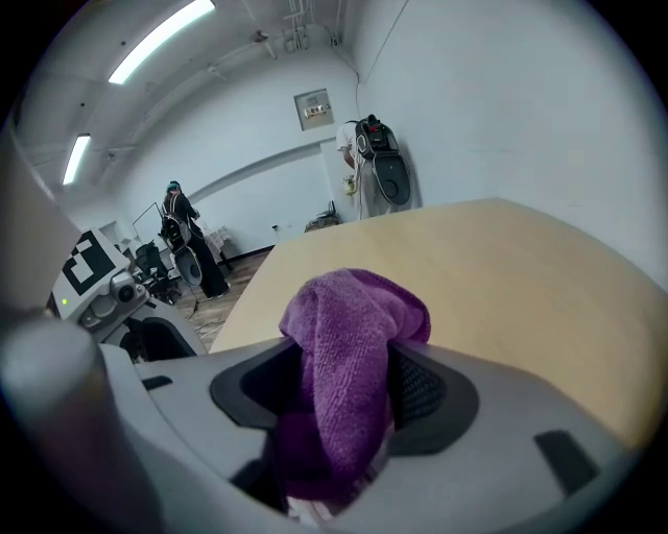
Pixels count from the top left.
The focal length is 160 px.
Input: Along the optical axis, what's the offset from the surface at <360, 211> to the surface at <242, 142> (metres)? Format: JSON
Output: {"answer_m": 0.282}
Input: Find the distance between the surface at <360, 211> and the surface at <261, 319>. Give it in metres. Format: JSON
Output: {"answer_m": 1.564}
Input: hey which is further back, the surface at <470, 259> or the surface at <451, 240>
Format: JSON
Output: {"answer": "surface at <451, 240>"}
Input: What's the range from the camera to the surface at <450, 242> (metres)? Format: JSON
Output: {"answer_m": 0.304}
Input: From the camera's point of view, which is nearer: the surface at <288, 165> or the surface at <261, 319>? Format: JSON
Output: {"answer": "surface at <261, 319>"}
